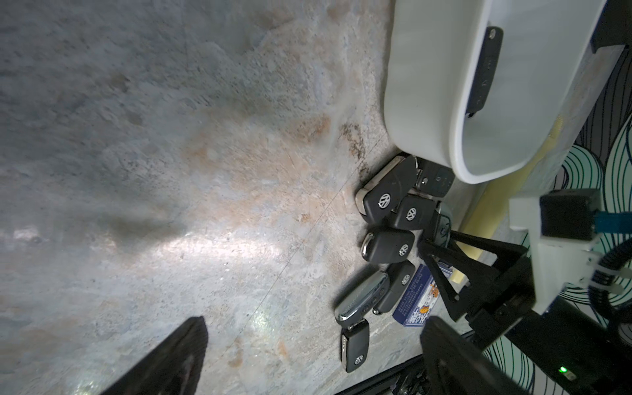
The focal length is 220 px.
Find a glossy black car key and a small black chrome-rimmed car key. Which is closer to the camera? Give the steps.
Glossy black car key: pixel (415, 209), depth ≈ 21.2 cm
Small black chrome-rimmed car key: pixel (400, 272), depth ≈ 24.2 cm
Depths: 21.2 < 24.2
Answer: glossy black car key
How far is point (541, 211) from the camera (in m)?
0.180
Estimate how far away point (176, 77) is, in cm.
10.0
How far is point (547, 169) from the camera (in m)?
0.466
